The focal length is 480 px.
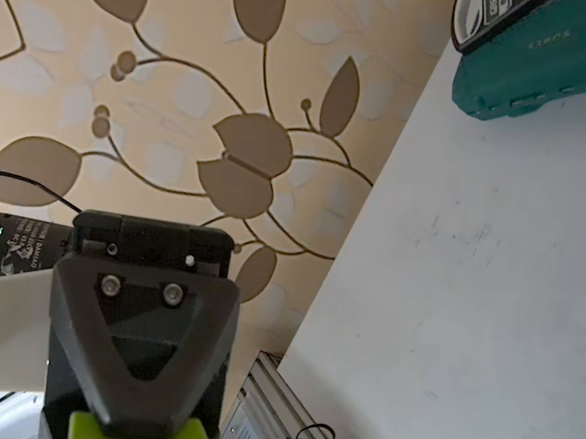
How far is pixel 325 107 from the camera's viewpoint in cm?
82.2

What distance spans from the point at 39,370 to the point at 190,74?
0.594 m

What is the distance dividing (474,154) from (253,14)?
13.78 inches

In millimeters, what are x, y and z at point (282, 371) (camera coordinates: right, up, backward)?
(-21, -232, -791)

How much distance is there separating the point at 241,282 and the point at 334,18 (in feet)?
1.352

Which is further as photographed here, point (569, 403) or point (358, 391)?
point (358, 391)

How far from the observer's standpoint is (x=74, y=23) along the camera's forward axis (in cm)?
63.2

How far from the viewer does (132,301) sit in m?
0.167

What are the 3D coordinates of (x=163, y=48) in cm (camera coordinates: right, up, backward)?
(-19.1, 23.4, -69.3)

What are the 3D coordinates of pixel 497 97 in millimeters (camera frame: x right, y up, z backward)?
(208, 121, -619)

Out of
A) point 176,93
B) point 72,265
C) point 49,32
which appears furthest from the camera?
point 176,93

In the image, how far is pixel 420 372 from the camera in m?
0.578

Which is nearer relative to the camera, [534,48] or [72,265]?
[72,265]

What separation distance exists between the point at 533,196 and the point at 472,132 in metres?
0.132

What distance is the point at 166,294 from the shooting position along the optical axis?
173mm

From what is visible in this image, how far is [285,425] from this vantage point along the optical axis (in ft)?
2.387

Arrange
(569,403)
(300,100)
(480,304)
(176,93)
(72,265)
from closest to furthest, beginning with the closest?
(72,265) < (569,403) < (480,304) < (176,93) < (300,100)

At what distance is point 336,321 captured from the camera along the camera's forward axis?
73.4cm

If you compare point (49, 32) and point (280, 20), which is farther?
point (280, 20)

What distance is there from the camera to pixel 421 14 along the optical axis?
0.848m

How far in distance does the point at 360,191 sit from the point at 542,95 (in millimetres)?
336

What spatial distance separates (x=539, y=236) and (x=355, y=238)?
0.883 feet

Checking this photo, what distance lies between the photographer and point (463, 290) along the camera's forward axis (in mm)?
581
